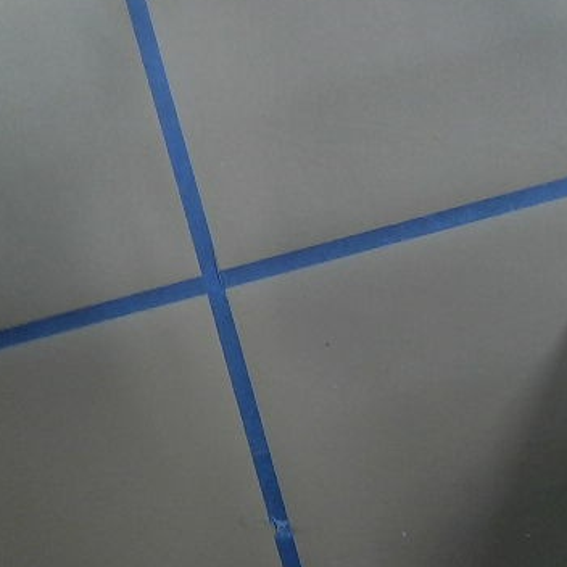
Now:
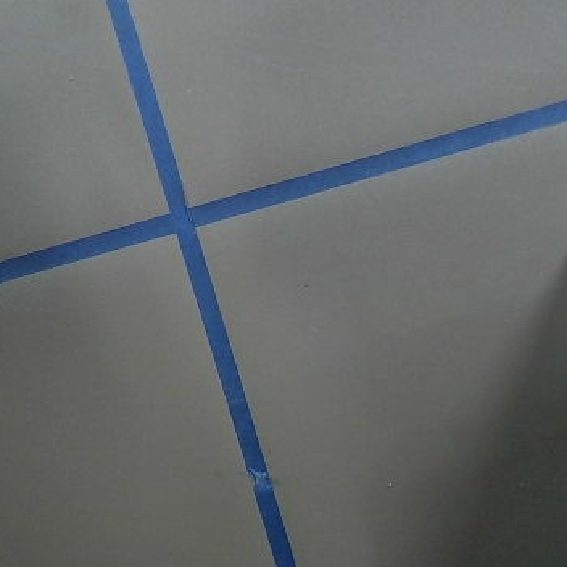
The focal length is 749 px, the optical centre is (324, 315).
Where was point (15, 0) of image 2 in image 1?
[65, 81]
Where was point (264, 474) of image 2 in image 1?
[285, 522]
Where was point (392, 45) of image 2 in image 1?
[409, 126]
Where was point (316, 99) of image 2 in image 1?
[339, 173]
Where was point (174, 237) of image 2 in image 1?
[205, 297]
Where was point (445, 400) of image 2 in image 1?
[456, 454]
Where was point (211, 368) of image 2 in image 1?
[237, 420]
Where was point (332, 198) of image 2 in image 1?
[352, 264]
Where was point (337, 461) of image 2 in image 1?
[354, 511]
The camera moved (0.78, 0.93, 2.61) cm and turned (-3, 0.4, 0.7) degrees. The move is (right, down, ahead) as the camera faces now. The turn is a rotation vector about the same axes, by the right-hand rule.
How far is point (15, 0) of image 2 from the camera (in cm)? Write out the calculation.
Match in image 1: (65, 81)
Lens distortion: small
Without the rotation = (65, 81) rotated by (3, -0.4, -0.7) degrees = (51, 40)
Parallax in y = 40 - 0 = 40 px
Pixels from centre = 40 - 315 = -275 px
Depth = (focal length * move down - pixels from centre * move ahead) / parallax = (749 * 0.93 - (-275) * 2.61) / 40 = (696.57 - (-717.75)) / 40 = 1414.32 / 40 = 35.4 cm
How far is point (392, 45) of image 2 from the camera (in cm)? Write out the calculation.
Match in image 1: (409, 126)
Lens distortion: small
Without the rotation = (409, 126) rotated by (3, -0.4, -0.7) degrees = (402, 83)
Parallax in y = 83 - 45 = 38 px
Pixels from centre = 83 - 315 = -232 px
Depth = (focal length * move down - pixels from centre * move ahead) / parallax = (749 * 0.93 - (-232) * 2.61) / 38 = (696.57 - (-605.52)) / 38 = 1302.09 / 38 = 34.3 cm
